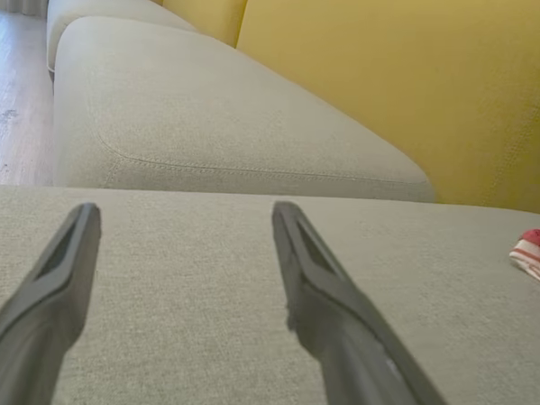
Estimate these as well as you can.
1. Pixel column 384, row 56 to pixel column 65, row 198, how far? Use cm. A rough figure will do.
Around 79 cm.
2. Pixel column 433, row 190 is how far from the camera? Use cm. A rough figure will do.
Around 79 cm.
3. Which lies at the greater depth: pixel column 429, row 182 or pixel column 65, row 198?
Pixel column 429, row 182.
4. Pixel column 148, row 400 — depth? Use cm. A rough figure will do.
Around 18 cm.
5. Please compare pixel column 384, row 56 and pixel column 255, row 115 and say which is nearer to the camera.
Pixel column 255, row 115.
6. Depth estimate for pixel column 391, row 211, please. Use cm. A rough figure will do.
Around 47 cm.
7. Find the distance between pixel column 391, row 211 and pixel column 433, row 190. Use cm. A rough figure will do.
Around 35 cm.
